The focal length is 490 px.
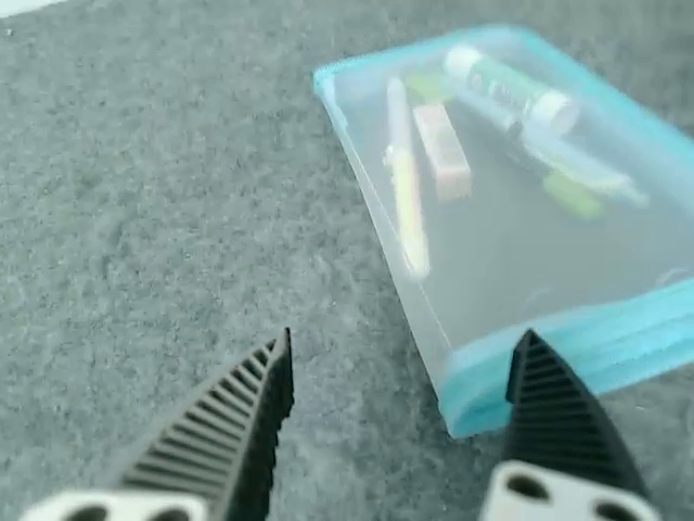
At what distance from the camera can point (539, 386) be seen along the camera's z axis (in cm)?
10.3

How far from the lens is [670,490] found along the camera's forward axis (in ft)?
0.558

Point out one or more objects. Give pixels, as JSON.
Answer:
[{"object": "tube", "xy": [510, 81]}, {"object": "pouch", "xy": [575, 352]}]

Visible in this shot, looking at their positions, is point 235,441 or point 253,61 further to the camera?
point 253,61

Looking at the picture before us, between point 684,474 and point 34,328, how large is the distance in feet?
0.927

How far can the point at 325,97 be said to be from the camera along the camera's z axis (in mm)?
269

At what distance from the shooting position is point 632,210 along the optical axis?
0.209 metres

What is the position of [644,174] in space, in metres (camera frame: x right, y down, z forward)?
(0.133, -0.040, 0.220)

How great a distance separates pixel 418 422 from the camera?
0.194 meters

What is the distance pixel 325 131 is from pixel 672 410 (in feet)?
0.646

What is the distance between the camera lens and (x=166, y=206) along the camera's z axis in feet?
0.839

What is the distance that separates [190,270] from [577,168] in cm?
18.5

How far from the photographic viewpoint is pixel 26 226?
0.266 meters

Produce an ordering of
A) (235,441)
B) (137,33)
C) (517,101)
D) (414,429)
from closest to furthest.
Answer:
(235,441) < (414,429) < (517,101) < (137,33)

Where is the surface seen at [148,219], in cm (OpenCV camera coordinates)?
(-10.3, -2.3, 25.4)

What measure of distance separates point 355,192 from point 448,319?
80 millimetres

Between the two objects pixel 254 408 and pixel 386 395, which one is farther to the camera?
pixel 386 395

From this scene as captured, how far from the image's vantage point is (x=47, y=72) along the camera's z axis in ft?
1.036
